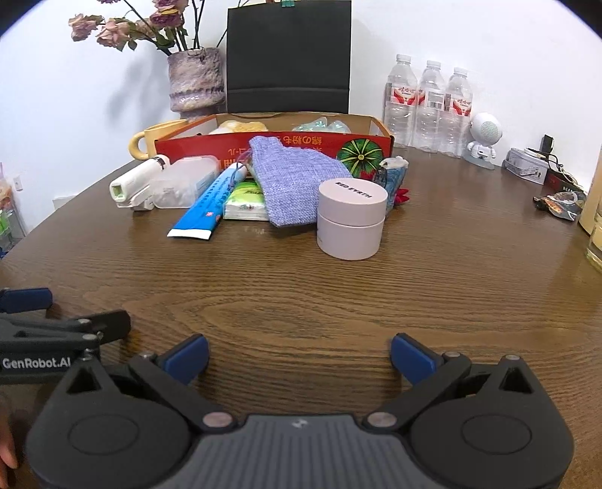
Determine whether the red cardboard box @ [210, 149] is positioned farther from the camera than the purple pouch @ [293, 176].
yes
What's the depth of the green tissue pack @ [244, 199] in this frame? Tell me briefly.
About 266 mm.
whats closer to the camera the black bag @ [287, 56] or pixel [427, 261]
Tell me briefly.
Should be pixel [427, 261].
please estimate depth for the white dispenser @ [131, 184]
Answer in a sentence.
The camera is 261 mm from the white dispenser @ [131, 184].
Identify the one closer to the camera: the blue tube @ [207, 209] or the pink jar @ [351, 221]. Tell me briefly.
Should be the pink jar.
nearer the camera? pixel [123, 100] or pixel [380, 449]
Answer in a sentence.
The closer one is pixel [380, 449].
